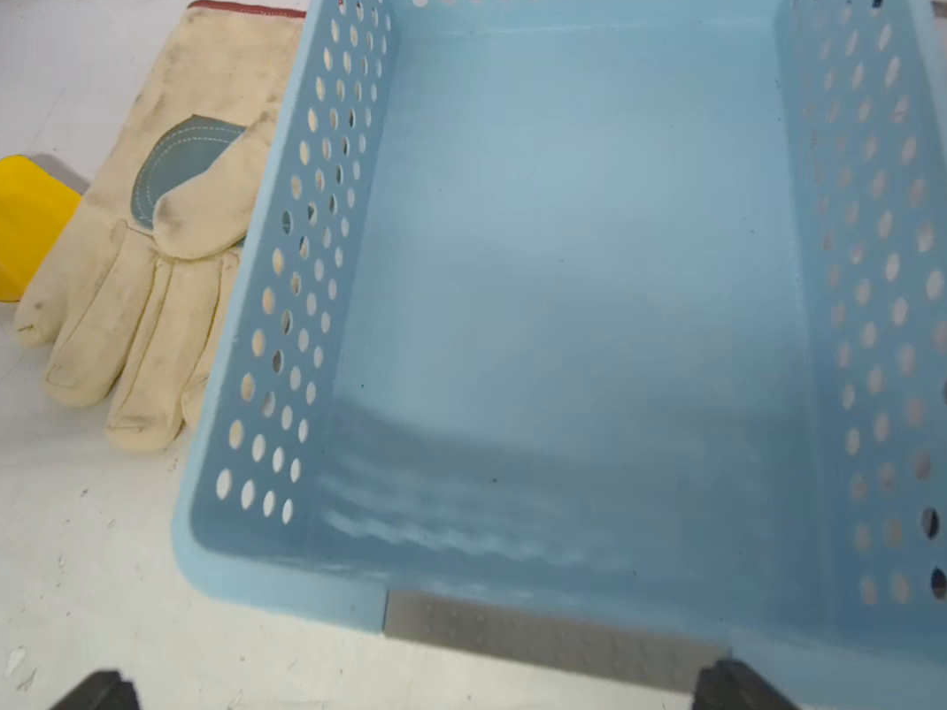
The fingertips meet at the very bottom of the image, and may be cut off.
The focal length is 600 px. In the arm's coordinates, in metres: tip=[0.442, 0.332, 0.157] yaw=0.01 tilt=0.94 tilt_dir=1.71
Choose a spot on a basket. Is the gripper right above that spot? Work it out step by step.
Basket: at (618, 364)
Where the gripper would land: (479, 689)
Gap right in the picture ≈ 0.063 m
Gap up in the picture ≈ 0.113 m
Picture right, in the arm's axes = (cos(yaw), sin(yaw)) = (cos(0.01), sin(0.01)) = (1.000, 0.010)
Picture up, in the arm's axes = (-sin(yaw), cos(yaw)) = (-0.010, 1.000)
Move = gap right · picture right + gap up · picture up = 0.063 · (1.000, 0.010) + 0.113 · (-0.010, 1.000) = (0.062, 0.114) m
Goal = tip + move = (0.442, 0.332) + (0.062, 0.114) = (0.504, 0.446) m
Distance to move = √(0.062² + 0.114²) = 0.130 m
Lined up (within 0.02 m)? 0.130 ≥ 0.02, so no
